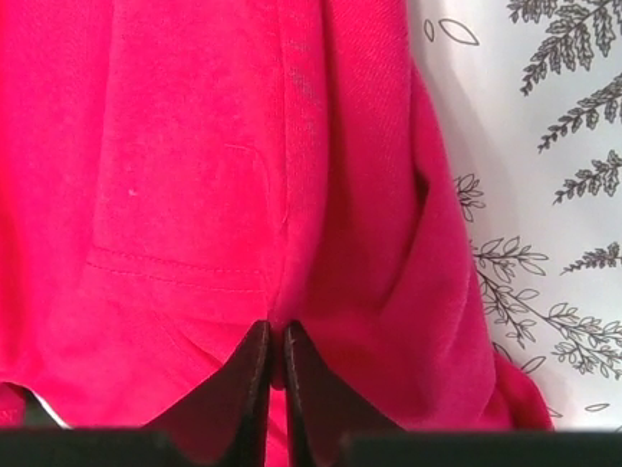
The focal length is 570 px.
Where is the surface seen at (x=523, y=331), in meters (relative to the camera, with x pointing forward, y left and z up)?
(0.147, -0.055, -0.025)

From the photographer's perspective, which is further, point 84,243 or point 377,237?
point 84,243

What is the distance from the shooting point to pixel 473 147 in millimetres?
132

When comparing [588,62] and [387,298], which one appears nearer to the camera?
[588,62]

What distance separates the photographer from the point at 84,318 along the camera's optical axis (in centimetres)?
23.4

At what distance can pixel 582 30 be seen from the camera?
113 millimetres

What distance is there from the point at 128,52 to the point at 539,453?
155mm

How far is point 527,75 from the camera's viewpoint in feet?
0.395

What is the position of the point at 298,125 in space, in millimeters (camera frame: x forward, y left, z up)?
(136, 3, 26)

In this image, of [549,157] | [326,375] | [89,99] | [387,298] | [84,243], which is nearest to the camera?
[326,375]

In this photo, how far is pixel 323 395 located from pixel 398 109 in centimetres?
6.7

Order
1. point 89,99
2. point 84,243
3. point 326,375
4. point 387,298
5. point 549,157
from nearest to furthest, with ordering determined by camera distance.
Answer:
point 326,375, point 549,157, point 387,298, point 89,99, point 84,243

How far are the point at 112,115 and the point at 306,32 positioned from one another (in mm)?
76

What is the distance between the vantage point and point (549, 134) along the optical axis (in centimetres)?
12.4

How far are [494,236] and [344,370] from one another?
5.3cm

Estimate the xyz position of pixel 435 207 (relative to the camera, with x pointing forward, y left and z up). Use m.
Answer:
(0.134, -0.029, 0.006)

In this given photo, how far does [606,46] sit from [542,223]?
0.130 ft

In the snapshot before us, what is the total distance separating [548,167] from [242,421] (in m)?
0.088

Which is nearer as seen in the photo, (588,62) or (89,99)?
(588,62)

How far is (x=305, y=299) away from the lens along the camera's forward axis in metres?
0.153

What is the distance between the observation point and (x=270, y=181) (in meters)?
0.154

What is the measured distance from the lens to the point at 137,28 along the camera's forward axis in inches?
6.04

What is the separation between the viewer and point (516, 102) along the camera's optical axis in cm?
12.4
